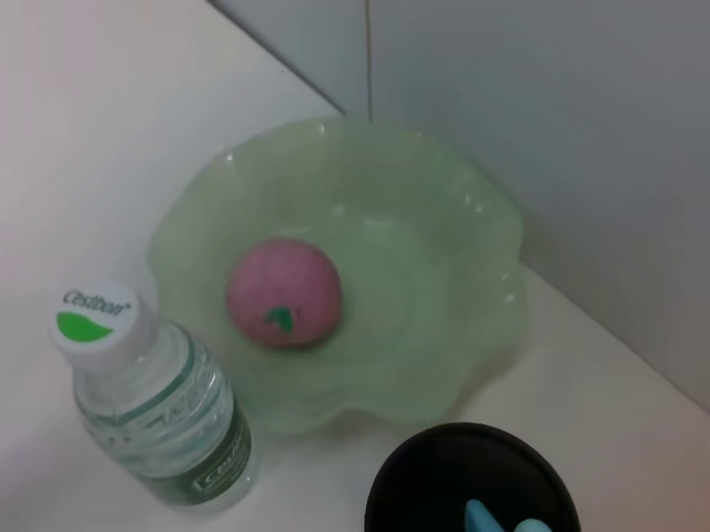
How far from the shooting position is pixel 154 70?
1.848 ft

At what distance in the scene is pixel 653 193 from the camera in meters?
0.32

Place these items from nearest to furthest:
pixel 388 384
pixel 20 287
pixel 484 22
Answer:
pixel 484 22 → pixel 388 384 → pixel 20 287

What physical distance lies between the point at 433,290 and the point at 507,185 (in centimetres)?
8.1

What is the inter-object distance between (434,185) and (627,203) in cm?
12.9

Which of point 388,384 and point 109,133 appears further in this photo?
point 109,133

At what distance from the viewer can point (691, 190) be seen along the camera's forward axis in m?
0.30

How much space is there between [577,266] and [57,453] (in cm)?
32.2

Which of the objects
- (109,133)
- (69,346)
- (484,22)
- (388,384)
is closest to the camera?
(69,346)

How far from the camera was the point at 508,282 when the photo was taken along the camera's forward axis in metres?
0.38

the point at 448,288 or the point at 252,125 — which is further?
the point at 252,125

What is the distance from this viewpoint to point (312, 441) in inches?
15.28

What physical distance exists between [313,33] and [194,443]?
1.062 ft

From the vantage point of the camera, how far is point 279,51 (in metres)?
0.56

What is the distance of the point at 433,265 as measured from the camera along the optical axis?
0.44 metres

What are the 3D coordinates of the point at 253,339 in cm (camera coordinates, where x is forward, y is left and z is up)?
(39.5, 6.4, -4.3)

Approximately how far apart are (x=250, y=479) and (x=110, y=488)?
0.267ft

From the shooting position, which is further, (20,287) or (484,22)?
(20,287)

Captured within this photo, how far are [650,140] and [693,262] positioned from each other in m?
0.07

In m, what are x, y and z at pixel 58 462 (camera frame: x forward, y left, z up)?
(0.387, 0.173, -0.111)

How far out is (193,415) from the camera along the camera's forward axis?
27.6 cm

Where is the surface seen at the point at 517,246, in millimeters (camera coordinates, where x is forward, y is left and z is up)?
(386, -89, 12)

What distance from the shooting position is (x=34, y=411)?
40.4 centimetres
